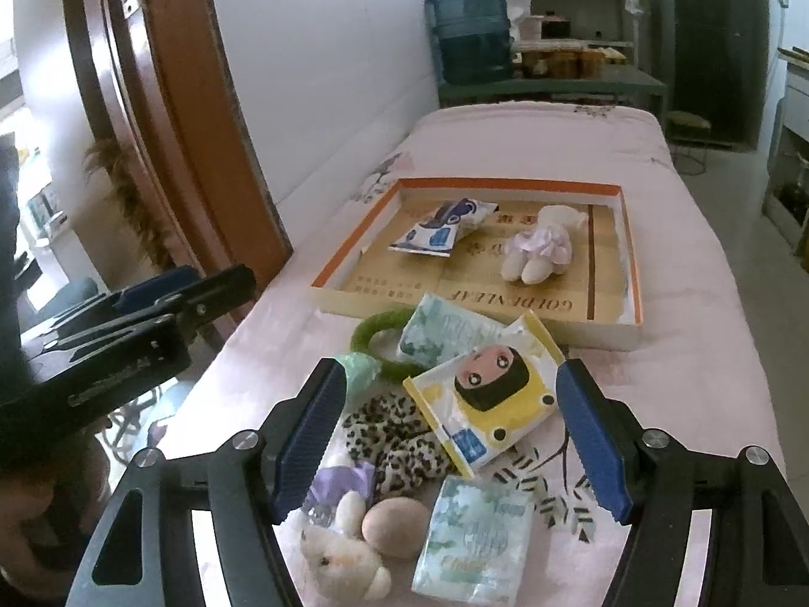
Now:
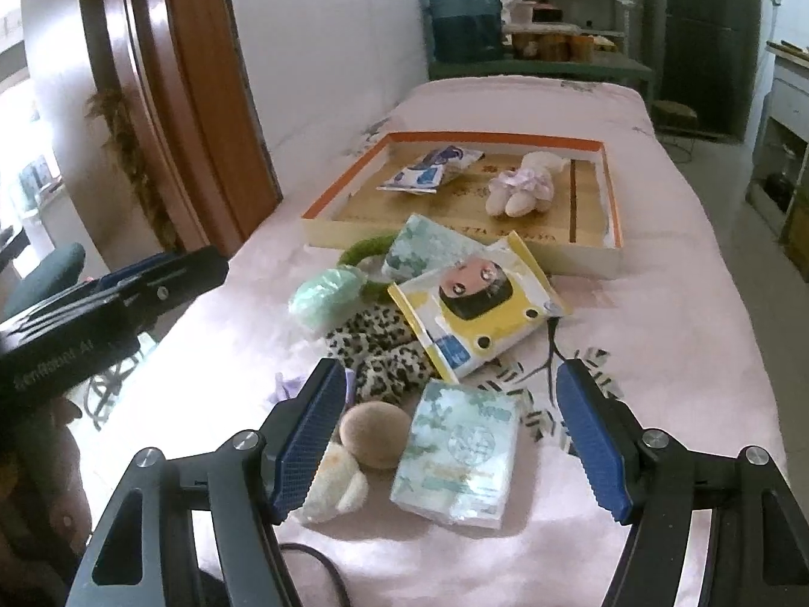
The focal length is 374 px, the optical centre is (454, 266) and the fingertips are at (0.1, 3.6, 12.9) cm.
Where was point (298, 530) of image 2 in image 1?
out of view
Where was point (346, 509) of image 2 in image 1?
[372, 598]
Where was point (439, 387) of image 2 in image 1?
[456, 483]
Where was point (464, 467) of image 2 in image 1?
[479, 560]
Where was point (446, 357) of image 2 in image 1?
[463, 451]
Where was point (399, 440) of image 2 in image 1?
[419, 536]
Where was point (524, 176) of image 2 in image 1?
[541, 239]
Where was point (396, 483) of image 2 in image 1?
[417, 576]
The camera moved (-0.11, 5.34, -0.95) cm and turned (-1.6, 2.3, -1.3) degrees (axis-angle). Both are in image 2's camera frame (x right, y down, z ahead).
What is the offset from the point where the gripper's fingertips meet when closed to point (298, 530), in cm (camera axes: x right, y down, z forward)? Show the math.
In image 1: out of view, so can't triangulate
Depth by eye: about 15.5 cm
Right of the camera: about -8.6 cm
Down from the camera: about 14.7 cm
Offset = (right, down, depth) - fingertips = (-8.6, 14.7, 15.5) - (0.1, 3.6, 12.9) = (-8.7, 11.1, 2.6) cm
If I closed now, would that point be between the fingertips? no
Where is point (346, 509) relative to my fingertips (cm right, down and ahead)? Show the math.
In image 1: (372, 598)
Lens distortion: too large to triangulate
Depth by eye: about 14.8 cm
Right of the camera: about -5.2 cm
Down from the camera: about 11.9 cm
Offset = (right, down, depth) - fingertips = (-5.2, 11.9, 14.8) - (0.1, 3.6, 12.9) = (-5.3, 8.3, 1.9) cm
If I closed now, would that point be between the fingertips? no
